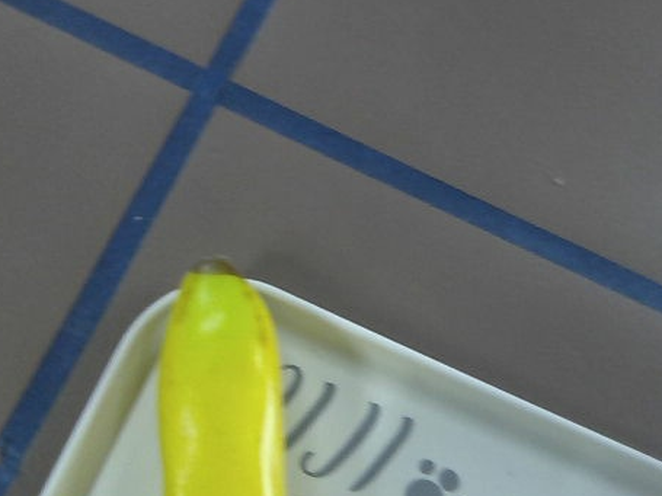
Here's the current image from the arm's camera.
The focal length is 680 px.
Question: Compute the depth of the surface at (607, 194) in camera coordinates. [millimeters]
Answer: 249 millimeters

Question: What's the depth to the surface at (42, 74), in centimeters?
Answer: 22.8 centimeters

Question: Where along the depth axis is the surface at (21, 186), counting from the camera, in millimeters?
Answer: 221 millimeters

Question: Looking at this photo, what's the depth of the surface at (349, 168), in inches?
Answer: 9.4 inches

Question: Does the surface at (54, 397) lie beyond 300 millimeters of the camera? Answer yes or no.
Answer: no

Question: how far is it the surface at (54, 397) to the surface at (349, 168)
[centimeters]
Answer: 12.2 centimeters

